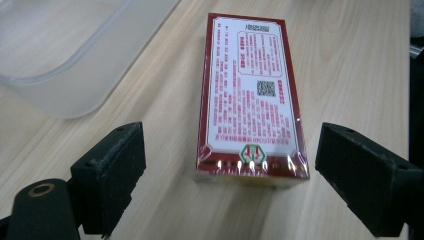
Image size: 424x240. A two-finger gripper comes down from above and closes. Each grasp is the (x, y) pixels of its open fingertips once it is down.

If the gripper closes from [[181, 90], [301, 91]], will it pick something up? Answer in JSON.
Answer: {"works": true}

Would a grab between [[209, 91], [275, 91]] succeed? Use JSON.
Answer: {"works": false, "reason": "too_narrow"}

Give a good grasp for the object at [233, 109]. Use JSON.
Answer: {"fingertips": [[184, 92], [299, 101]]}

